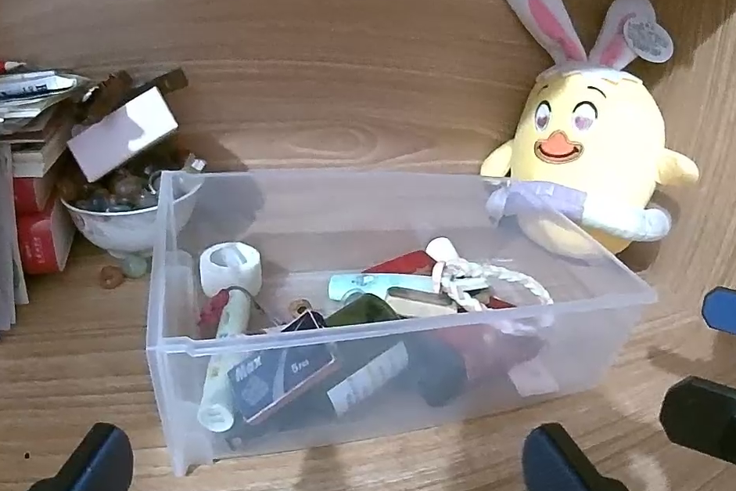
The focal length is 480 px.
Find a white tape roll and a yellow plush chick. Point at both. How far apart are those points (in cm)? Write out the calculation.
White tape roll: pixel (226, 265), depth ≈ 30.7 cm
Yellow plush chick: pixel (591, 124), depth ≈ 32.9 cm
Difference across the image ≈ 30.3 cm
Depth difference = 32.9 - 30.7 = 2.2 cm
Straight-line distance = √(difference across the image² + depth difference²) = √(30.3² + 2.2²) = 30.4 cm
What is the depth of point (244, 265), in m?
0.286
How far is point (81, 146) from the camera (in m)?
0.278
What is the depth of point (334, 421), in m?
0.207
